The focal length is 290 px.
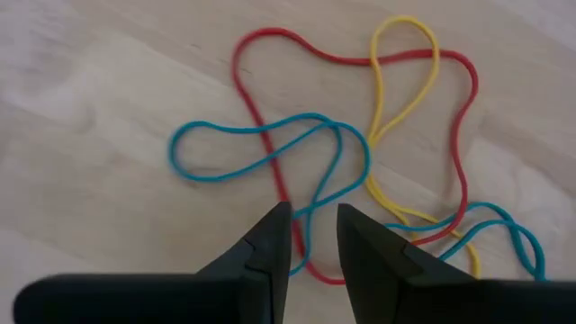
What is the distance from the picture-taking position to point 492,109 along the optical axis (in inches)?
5.40

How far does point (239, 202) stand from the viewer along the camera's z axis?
128 mm

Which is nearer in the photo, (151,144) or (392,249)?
(392,249)

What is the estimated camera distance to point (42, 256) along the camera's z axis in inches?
4.76

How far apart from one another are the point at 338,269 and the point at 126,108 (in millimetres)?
117

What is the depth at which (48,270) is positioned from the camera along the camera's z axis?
12.1cm

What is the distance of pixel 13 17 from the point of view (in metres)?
0.120

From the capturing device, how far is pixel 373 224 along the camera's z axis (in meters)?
0.086

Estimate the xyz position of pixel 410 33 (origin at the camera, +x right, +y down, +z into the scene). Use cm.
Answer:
(5.6, -6.0, 13.4)

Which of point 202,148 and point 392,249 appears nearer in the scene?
point 392,249

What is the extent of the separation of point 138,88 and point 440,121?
0.136 metres

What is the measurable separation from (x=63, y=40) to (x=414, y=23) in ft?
0.505

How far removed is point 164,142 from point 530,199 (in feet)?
0.565

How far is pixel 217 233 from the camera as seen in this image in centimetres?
12.7

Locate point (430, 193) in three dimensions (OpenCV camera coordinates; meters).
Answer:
(0.066, 0.014, 0.134)

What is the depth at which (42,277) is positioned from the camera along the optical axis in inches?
4.76
